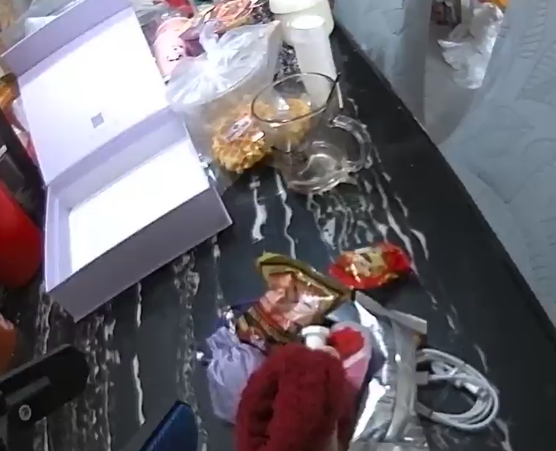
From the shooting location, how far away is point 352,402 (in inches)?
10.96

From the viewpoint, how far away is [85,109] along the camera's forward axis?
61.8 cm

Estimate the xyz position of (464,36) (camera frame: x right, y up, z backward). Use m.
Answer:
(0.824, 0.915, -1.864)

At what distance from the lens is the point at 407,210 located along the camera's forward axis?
17.07 inches

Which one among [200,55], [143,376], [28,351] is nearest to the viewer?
[143,376]

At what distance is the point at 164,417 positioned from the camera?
0.099 metres

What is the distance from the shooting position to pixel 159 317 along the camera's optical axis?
1.465 feet

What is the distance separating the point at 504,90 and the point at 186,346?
0.579 m

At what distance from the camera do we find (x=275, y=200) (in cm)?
50.3

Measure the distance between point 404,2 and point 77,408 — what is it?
0.755 metres

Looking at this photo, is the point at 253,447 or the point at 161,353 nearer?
the point at 253,447

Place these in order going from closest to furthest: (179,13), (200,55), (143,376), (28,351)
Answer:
(143,376)
(28,351)
(200,55)
(179,13)

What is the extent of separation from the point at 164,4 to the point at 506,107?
29.48 inches

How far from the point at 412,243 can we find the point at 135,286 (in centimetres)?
30.3

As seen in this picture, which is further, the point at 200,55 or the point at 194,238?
the point at 200,55

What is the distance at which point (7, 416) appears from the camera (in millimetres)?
105

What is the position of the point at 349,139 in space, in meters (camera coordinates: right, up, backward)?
(0.069, 0.087, -0.443)

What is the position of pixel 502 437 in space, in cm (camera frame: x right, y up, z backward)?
(15.5, -15.2, -26.6)

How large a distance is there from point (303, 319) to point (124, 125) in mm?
419

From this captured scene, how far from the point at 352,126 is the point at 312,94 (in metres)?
0.095

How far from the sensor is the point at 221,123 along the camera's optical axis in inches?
21.94

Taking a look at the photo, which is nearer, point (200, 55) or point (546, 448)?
point (546, 448)

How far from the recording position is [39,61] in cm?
64.1
